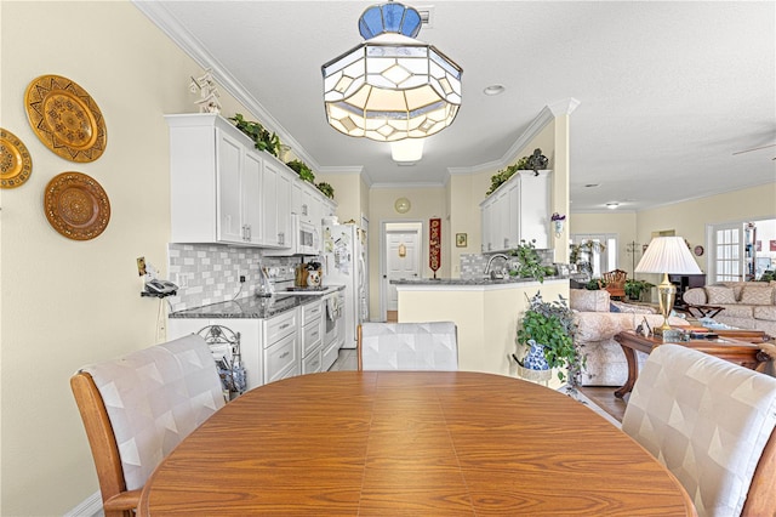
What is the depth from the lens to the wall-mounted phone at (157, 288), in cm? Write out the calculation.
Opposite edges: (143, 286), (177, 290)
True span across the line of sight: about 20.1 cm
Apparent span = sqrt((177 - 143)^2 + (290 - 286)^2) = 34 px
Focal length: about 370 px
Distance from the camera = focal length * true span / apparent span = 370 * 20.1 / 34 = 218.7 cm
